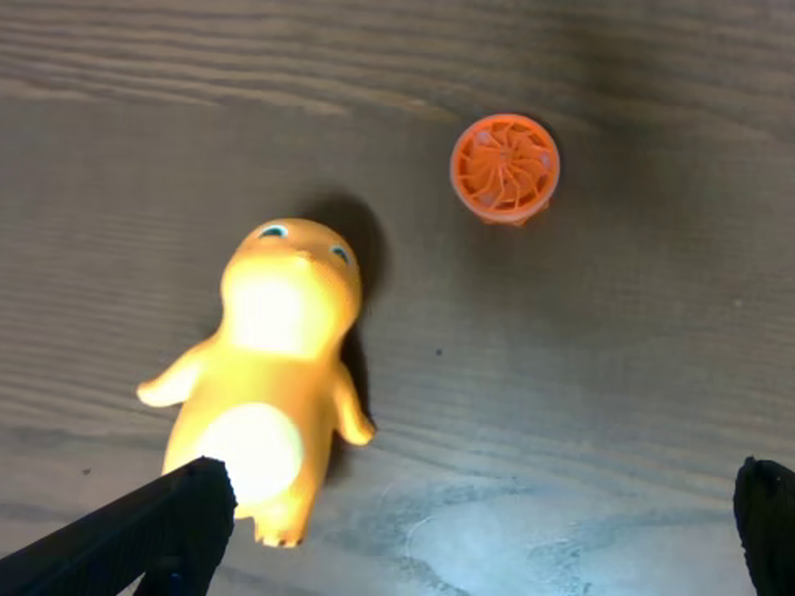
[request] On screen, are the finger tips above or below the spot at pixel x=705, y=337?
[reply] Below.
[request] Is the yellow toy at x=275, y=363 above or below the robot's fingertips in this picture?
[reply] Above.
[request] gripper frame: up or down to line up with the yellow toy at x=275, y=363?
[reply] Down.
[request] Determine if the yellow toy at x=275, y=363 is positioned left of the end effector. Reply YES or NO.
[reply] YES.
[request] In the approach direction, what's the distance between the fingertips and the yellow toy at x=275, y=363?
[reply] 12.0 centimetres.
